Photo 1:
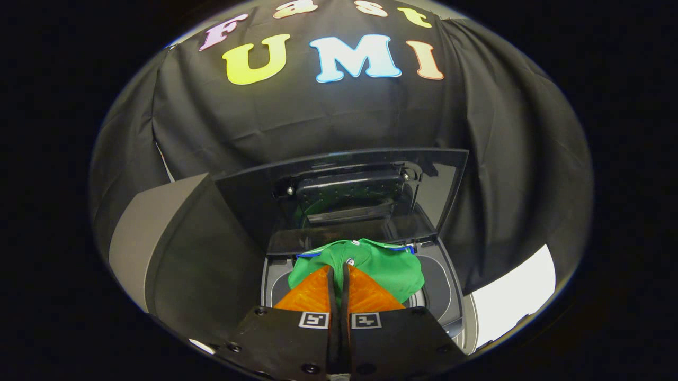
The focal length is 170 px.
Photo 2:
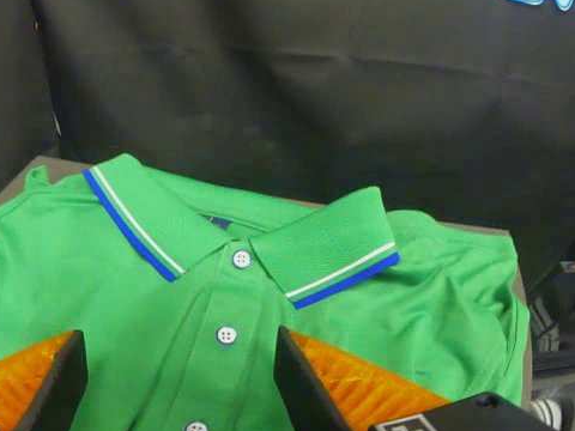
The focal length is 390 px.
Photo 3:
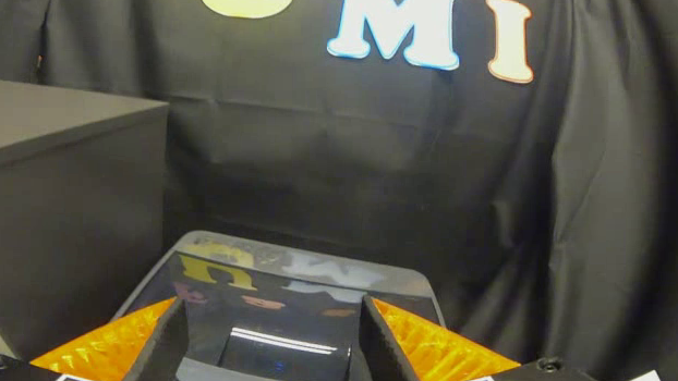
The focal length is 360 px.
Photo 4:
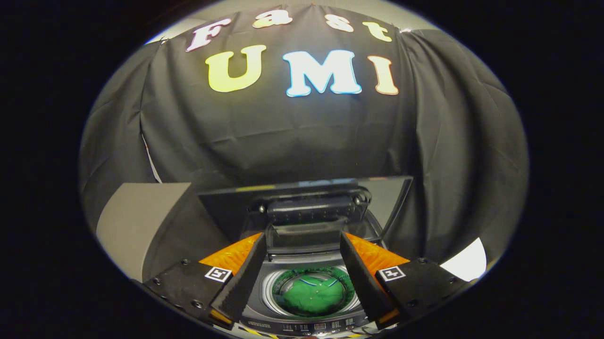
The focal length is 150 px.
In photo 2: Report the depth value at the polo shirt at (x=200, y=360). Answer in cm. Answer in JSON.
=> {"answer_cm": 16.4}
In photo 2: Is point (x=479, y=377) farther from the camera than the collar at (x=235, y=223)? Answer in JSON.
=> {"answer": false}
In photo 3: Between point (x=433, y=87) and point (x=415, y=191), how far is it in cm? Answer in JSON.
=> {"answer_cm": 19.9}
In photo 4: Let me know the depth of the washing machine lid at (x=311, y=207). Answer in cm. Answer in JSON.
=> {"answer_cm": 23.4}
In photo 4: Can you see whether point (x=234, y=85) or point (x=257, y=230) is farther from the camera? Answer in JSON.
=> {"answer": "point (x=234, y=85)"}
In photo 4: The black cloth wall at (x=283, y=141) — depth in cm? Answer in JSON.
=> {"answer_cm": 73.6}
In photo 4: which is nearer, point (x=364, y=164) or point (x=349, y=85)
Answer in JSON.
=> {"answer": "point (x=349, y=85)"}
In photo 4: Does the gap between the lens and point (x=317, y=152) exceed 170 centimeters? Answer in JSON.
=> {"answer": false}
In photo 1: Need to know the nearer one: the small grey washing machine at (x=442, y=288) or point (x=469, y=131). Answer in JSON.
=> {"answer": "small grey washing machine at (x=442, y=288)"}
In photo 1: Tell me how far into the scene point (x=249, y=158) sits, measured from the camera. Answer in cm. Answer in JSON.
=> {"answer_cm": 72.0}
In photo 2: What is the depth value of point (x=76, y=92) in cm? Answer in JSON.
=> {"answer_cm": 67.0}
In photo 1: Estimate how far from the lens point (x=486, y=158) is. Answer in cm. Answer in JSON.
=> {"answer_cm": 57.5}
